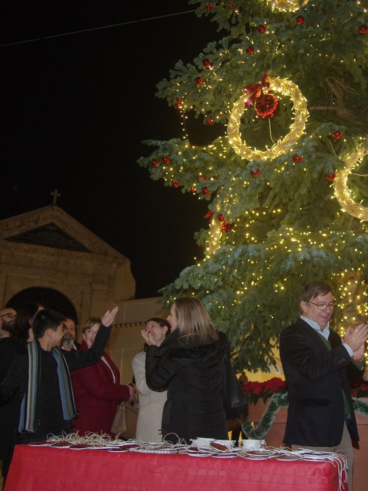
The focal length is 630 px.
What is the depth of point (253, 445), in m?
3.311
